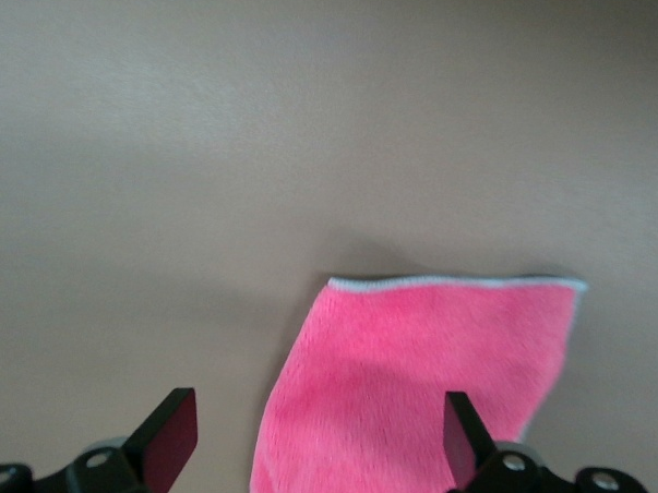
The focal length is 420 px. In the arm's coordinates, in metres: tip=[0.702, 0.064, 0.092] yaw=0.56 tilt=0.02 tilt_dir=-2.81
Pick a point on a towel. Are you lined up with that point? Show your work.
Towel: pixel (426, 388)
Spot straight below the gripper: (335, 331)
Gap right in the picture ≈ 0.053 m
Gap up in the picture ≈ -0.034 m
Picture right, in the arm's axes = (cos(yaw), sin(yaw)) = (cos(0.56), sin(0.56)) = (0.847, 0.531)
Picture up, in the arm's axes = (-sin(yaw), cos(yaw)) = (-0.531, 0.847)
Move = gap right × picture right + gap up × picture up = 0.053 × (0.847, 0.531) + (-0.034) × (-0.531, 0.847) = (0.063, -0.001) m
New position = tip + move = (0.702, 0.064) + (0.063, -0.001) = (0.765, 0.063) m
Distance to move = √(0.063² + (-0.001)²) = 0.063 m
Lined up (within 0.02 m)? 0.063 ≥ 0.02, so no
